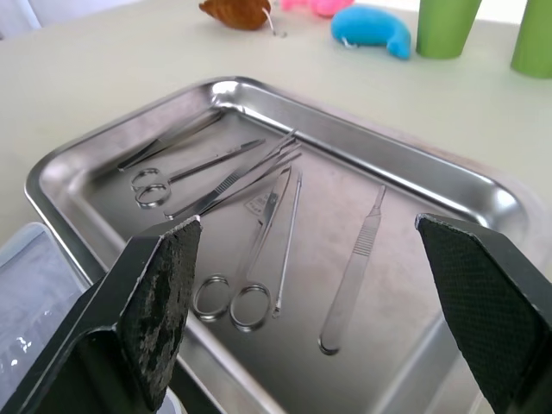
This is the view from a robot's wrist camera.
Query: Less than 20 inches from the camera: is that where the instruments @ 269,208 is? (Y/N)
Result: Y
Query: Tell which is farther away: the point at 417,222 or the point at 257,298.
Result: The point at 257,298
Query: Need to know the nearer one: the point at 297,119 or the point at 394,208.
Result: The point at 394,208
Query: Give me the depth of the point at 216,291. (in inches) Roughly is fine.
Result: 7 inches
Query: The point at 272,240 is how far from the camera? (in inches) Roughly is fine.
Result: 8 inches
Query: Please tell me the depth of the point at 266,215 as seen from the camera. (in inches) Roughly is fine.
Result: 9 inches
